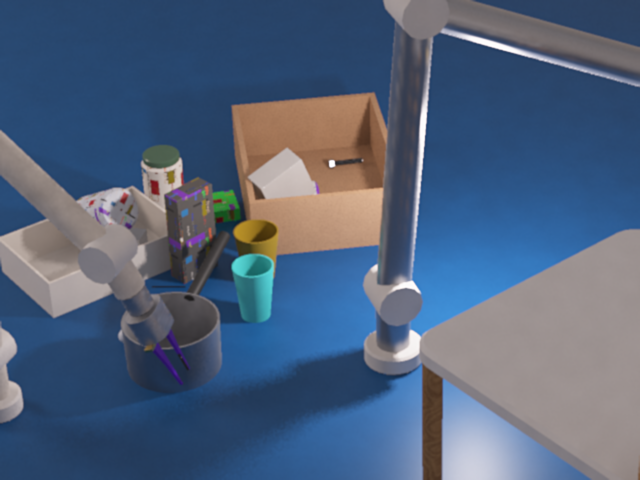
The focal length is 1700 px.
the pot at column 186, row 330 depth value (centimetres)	303
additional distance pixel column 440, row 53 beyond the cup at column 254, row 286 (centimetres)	95
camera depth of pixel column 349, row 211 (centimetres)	323
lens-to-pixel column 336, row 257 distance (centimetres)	325
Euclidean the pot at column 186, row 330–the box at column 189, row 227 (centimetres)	21
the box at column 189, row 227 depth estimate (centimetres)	314
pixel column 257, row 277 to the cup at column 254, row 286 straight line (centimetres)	2
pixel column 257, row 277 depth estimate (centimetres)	301
